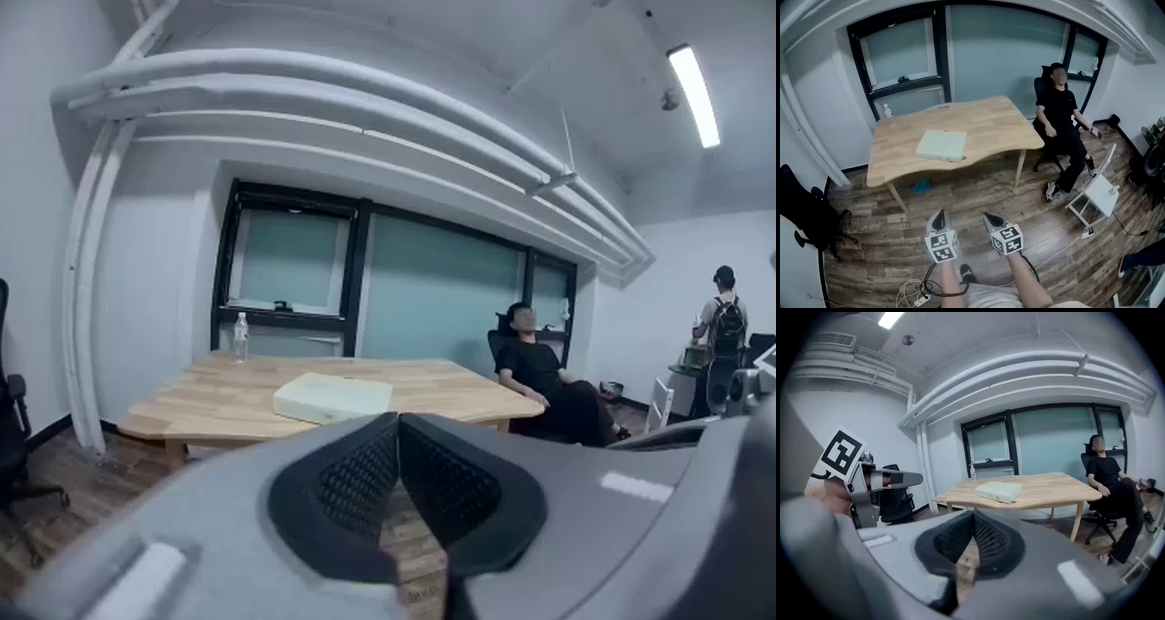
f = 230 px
The segment joining the folder seen at [334, 394] and the spot at [193, 354] has a length of 1.01 m.
The Euclidean distance from the spot at [511, 335] to the spot at [233, 199] measures 2.20 m.
The depth of the folder seen at [334, 394] is 0.66 m.
Between the spot at [511, 335] and the spot at [295, 358], the one that lies farther from the camera is the spot at [511, 335].
From the viewpoint of this photo, the spot at [193, 354] is 1.06 m away.
